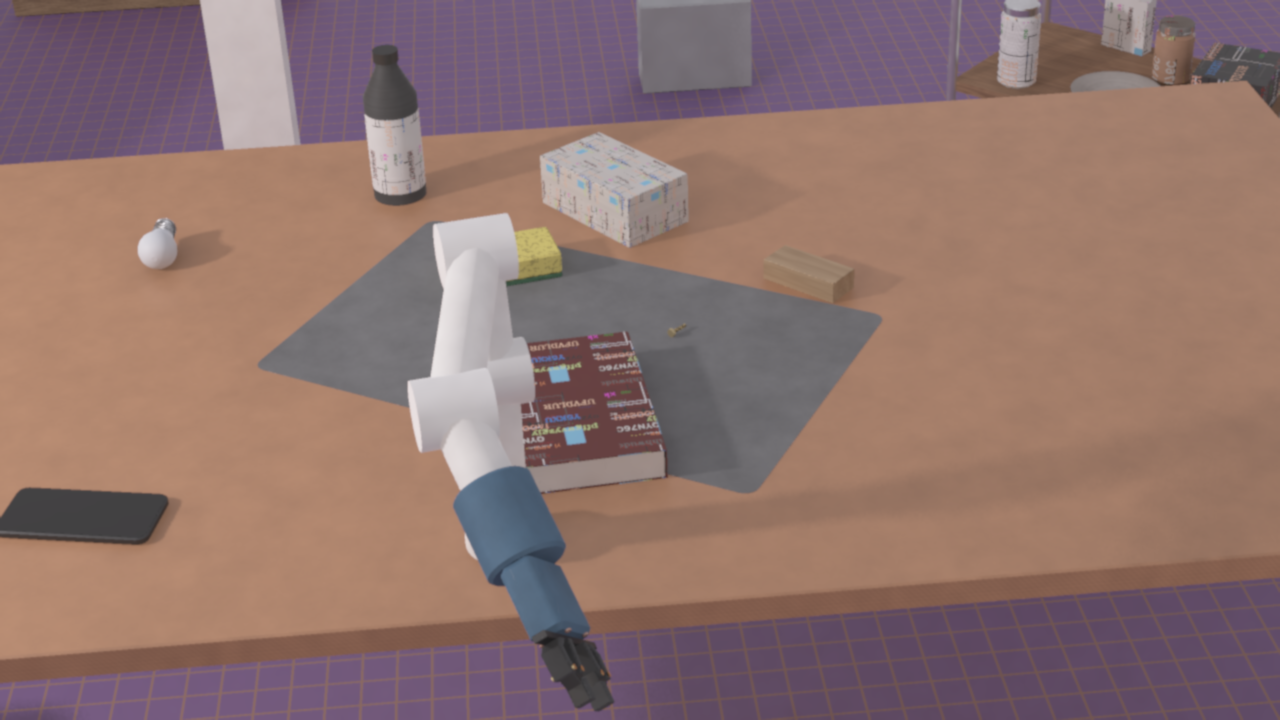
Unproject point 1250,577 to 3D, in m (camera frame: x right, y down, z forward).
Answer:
(0.540, 0.192, 1.721)

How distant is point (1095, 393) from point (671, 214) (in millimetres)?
557

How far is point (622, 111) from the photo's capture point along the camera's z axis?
443.2 cm

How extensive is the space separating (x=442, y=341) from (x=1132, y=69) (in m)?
1.948

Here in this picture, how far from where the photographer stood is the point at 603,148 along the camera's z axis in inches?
90.51

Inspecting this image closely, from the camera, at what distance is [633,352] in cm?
196.6

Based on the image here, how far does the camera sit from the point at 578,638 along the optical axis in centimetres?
145.2

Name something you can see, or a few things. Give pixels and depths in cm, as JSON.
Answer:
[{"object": "book", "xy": [590, 416], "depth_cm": 187.0}, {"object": "box", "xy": [614, 189], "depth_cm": 220.8}]

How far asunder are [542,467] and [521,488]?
34.9cm

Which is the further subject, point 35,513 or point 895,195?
point 895,195

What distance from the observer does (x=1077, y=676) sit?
2.767m

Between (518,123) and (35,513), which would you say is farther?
(518,123)

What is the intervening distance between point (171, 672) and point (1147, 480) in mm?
1585

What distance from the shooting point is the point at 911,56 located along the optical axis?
4643mm

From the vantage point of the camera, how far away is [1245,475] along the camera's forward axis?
1809 mm

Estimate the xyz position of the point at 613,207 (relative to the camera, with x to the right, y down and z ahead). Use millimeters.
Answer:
(-30, -173, 2214)

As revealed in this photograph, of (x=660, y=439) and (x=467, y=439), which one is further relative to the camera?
(x=660, y=439)

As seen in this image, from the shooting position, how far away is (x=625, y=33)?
4820 millimetres
